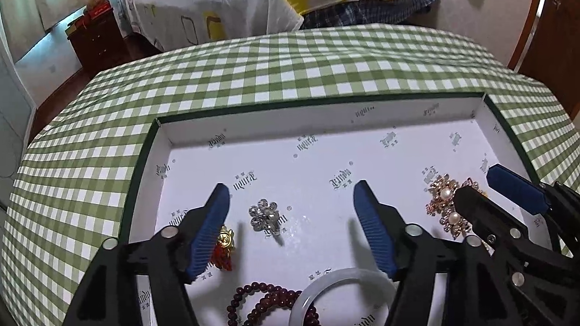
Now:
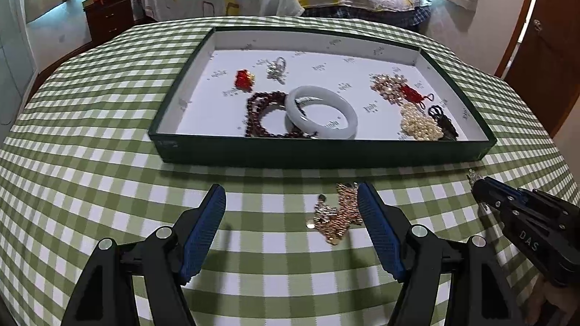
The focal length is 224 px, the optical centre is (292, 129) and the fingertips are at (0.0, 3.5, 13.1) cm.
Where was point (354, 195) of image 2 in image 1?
out of view
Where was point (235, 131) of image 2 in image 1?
out of view
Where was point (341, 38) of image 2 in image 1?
[373, 105]
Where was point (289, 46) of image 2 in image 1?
[287, 129]
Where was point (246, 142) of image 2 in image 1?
out of view
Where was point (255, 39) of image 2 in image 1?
[226, 128]
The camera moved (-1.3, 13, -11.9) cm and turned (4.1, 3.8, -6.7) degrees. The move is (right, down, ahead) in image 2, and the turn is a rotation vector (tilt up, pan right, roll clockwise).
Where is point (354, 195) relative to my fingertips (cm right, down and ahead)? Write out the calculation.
In image 1: out of view, so can't triangulate
Estimated depth ≈ 15.5 cm
Right of the camera ≈ 4.5 cm
Down from the camera ≈ 4.8 cm
From the fingertips = (right, down, depth) - fingertips = (4.5, 4.8, 15.5) - (0.0, 3.5, 13.1) = (4.5, 1.3, 2.4) cm
Between the fingers? no
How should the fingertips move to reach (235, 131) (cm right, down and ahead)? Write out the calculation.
In image 1: out of view, so can't triangulate
Estimated depth ≈ 19.0 cm
Right of the camera = (x - centre x) · depth / focal length = (235 - 292) · 19.0 / 224 = -4.8 cm
Down from the camera = (y - centre y) · depth / focal length = (131 - 129) · 19.0 / 224 = 0.2 cm
From the fingertips = (right, down, depth) - fingertips = (-4.8, 0.2, 19.0) - (0.0, 3.5, 13.1) = (-4.8, -3.3, 5.9) cm
Between the fingers? no
